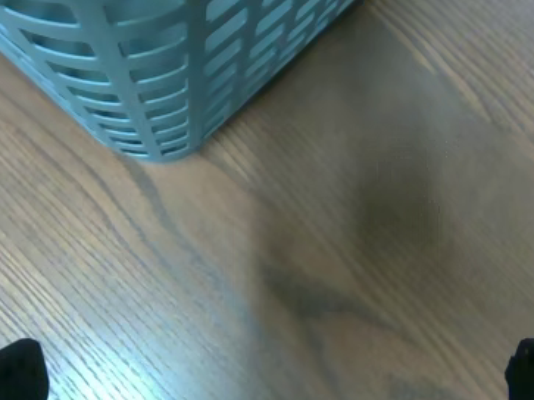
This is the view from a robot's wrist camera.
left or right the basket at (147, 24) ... left
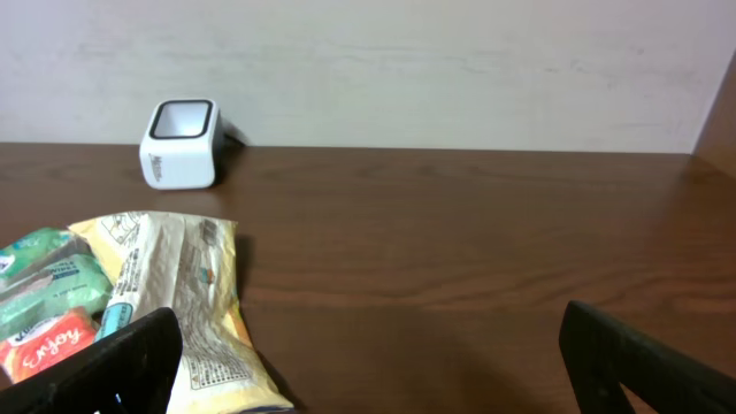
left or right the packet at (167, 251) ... left
